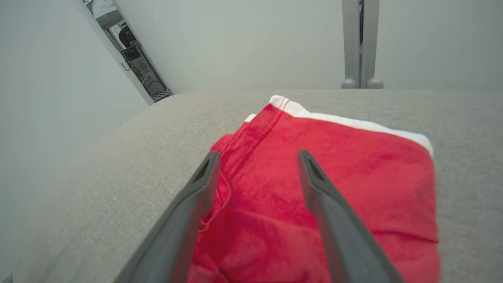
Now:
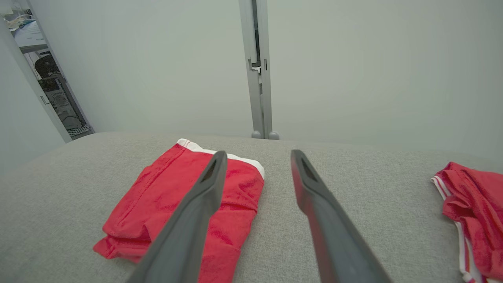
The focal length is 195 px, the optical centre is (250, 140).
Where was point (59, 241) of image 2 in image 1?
[135, 232]
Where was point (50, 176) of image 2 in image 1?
[130, 145]
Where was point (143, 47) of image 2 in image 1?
out of view
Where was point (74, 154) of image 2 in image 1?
[152, 120]
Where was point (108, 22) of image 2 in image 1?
out of view
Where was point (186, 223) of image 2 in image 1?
on the gripper
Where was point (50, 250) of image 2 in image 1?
[127, 243]
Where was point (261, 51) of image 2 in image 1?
out of view
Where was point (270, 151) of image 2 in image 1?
[408, 110]
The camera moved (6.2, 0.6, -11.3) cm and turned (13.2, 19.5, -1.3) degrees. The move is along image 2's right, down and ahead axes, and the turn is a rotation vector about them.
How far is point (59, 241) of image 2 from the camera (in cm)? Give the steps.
Match in image 1: (135, 232)
Lens distortion: too large to triangulate
Estimated depth ≈ 24.4 cm
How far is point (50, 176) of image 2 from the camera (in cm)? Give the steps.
Match in image 1: (130, 145)
Lens distortion: too large to triangulate
Estimated depth ≈ 38.6 cm
